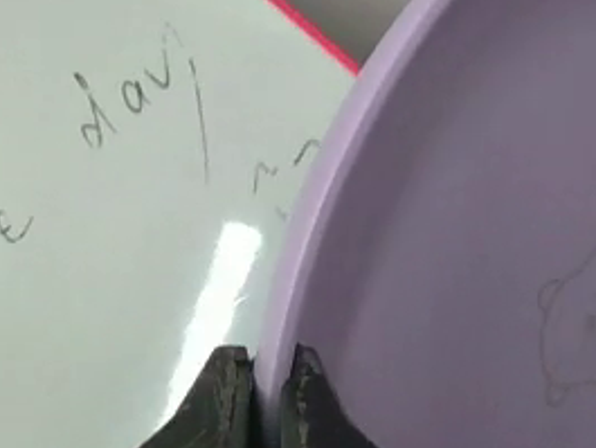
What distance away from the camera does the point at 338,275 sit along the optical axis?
0.454ft

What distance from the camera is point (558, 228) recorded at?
0.169m

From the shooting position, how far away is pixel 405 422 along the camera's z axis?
0.157m

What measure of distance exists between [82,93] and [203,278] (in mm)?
131

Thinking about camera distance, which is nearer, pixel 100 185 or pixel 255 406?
pixel 255 406

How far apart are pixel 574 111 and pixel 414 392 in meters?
0.059

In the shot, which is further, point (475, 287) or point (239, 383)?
point (475, 287)

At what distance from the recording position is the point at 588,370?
183 millimetres

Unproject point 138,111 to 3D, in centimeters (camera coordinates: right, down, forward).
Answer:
(-9.3, -6.5, 50.7)

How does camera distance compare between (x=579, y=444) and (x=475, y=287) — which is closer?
(x=475, y=287)

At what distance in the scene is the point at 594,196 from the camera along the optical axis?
17.2 centimetres

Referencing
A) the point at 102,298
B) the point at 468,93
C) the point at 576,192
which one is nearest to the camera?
the point at 468,93

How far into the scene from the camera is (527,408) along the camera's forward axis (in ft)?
0.576

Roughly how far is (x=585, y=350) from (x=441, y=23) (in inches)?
3.25

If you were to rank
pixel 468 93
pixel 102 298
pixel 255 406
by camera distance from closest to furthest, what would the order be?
pixel 255 406
pixel 468 93
pixel 102 298

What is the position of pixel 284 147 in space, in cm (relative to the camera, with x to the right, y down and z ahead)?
(-0.8, -4.3, 50.1)

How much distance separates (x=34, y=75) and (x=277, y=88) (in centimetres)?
14.3

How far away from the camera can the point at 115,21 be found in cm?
51.9

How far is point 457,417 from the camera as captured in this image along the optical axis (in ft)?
0.540

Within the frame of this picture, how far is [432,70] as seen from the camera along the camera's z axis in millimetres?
139

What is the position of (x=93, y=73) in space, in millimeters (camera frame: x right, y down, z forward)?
(-120, -88, 512)

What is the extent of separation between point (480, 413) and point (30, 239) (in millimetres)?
374

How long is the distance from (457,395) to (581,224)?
4.1 centimetres
